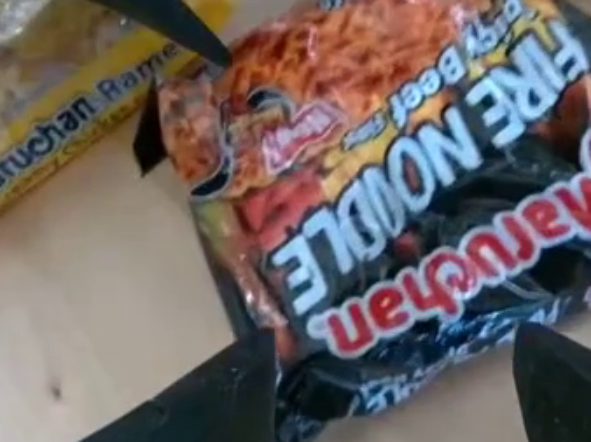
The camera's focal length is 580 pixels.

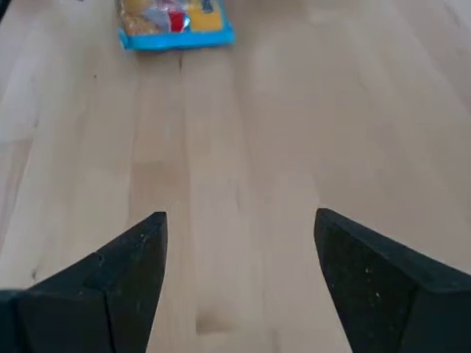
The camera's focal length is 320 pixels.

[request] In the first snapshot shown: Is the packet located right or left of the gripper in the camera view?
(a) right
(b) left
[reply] (a) right
